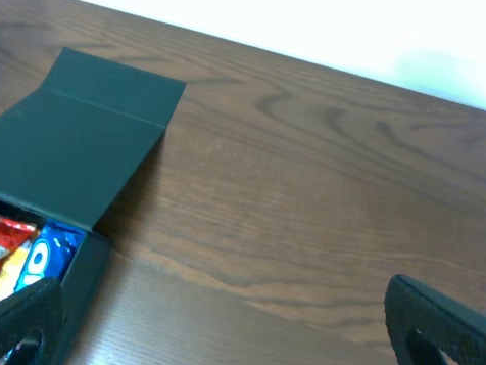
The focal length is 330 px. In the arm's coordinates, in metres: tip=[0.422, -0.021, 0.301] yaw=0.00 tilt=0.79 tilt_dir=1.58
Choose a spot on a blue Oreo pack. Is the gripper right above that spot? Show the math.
Blue Oreo pack: at (60, 237)
Where the gripper would land: (222, 304)
Error right in the picture ≈ -0.164 m
Error up in the picture ≈ 0.061 m
Picture right, in the arm's axes = (cos(yaw), sin(yaw)) = (cos(0.00), sin(0.00)) = (1.000, 0.000)
Picture up, in the arm's axes = (-sin(yaw), cos(yaw)) = (0.000, 1.000)
Move = error right × picture right + error up × picture up = -0.164 × (1.000, 0.000) + 0.061 × (0.000, 1.000) = (-0.164, 0.061) m
Goal = tip + move = (0.422, -0.021) + (-0.164, 0.061) = (0.258, 0.040) m
Distance to move = √((-0.164)² + 0.061²) = 0.175 m
Lined up (within 0.02 m)? 0.175 ≥ 0.02, so no
